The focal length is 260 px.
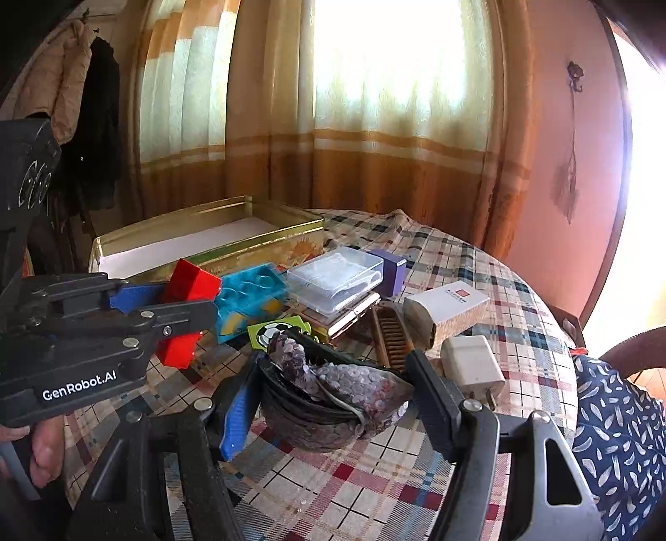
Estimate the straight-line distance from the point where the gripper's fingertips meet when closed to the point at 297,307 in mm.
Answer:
86

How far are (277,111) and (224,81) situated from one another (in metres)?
0.308

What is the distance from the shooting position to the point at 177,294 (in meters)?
0.131

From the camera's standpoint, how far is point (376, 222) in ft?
1.489

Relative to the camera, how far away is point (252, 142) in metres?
0.718

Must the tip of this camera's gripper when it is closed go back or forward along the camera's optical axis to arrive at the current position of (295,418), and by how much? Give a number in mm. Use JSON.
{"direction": "back", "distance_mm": 41}

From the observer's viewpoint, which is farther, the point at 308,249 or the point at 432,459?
the point at 308,249

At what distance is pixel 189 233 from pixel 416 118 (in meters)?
0.612

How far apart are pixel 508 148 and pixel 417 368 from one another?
66.2 centimetres

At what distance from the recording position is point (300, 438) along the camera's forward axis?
0.287 feet

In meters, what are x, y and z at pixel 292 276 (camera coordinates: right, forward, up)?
(-0.036, 0.209, 0.008)

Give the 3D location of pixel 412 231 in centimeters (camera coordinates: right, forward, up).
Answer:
(13.2, 42.1, 9.5)

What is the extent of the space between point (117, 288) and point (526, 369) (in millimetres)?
294

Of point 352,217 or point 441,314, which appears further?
point 352,217

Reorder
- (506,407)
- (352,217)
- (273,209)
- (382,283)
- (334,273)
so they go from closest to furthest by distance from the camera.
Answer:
(506,407) < (334,273) < (382,283) < (273,209) < (352,217)

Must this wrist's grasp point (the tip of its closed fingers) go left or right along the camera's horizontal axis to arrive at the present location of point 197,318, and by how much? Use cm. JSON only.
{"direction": "left", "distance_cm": 7.7}

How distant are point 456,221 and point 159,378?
2.408 feet

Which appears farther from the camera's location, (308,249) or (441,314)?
(308,249)

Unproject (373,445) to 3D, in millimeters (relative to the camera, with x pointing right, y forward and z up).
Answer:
(20, 119, -86)

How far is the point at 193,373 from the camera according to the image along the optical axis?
15.5 centimetres

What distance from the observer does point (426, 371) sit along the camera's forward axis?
0.305ft

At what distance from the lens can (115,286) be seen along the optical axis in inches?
4.52

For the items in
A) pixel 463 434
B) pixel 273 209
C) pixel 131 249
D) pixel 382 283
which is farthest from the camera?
pixel 273 209

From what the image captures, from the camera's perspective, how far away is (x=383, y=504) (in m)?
0.085

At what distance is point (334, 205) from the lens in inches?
30.77

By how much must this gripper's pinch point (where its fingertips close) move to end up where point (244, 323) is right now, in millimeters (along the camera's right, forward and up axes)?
(-69, 50, 9)

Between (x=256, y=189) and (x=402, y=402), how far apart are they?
0.863 m
